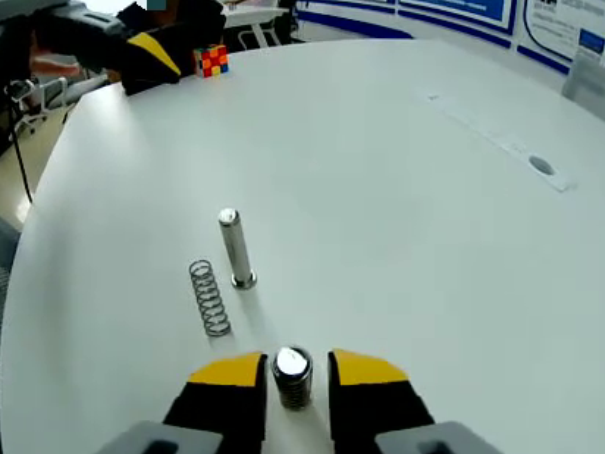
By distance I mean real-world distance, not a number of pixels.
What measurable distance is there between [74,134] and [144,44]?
1.208 feet

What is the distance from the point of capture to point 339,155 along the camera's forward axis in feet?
1.028

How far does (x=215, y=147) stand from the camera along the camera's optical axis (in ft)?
1.077

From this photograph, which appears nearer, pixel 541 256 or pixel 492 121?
pixel 541 256

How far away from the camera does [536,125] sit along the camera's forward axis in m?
0.404

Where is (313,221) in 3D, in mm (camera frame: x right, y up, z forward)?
(9, 5, 243)

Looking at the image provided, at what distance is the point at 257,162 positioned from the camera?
30.5 cm

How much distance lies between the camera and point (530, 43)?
4.424ft

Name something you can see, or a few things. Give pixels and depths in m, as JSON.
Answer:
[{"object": "fitted spring", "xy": [291, 395], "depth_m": 0.120}]

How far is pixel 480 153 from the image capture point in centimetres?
32.3

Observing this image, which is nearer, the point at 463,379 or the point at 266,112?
the point at 463,379

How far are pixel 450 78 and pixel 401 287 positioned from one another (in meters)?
0.556

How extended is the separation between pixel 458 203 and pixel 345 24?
3631mm

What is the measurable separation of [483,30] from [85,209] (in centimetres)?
249.4

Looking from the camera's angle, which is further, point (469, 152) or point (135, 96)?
point (135, 96)

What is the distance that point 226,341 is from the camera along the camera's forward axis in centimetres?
17.0

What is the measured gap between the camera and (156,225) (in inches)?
9.46

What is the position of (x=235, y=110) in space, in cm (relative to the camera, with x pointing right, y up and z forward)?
(-9.3, 16.0, 40.3)
